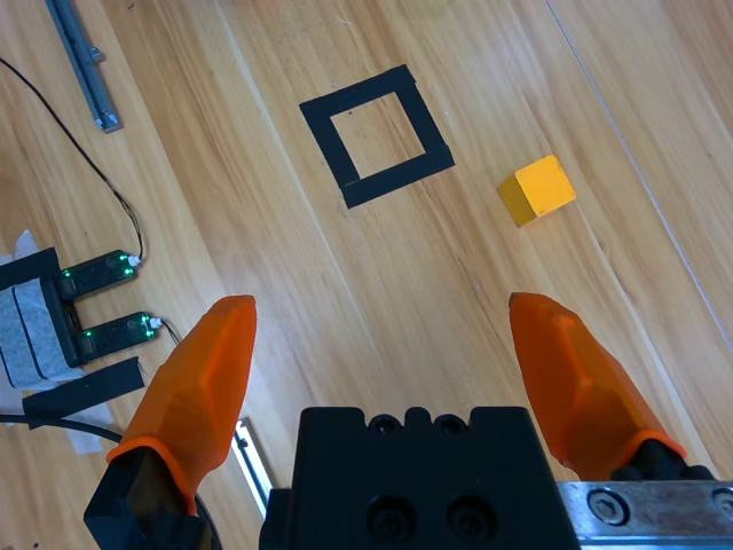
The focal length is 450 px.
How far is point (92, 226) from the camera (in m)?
0.358
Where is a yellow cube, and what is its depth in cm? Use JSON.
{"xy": [538, 188], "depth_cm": 35.4}
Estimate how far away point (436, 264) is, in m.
0.379
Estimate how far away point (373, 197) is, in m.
0.382
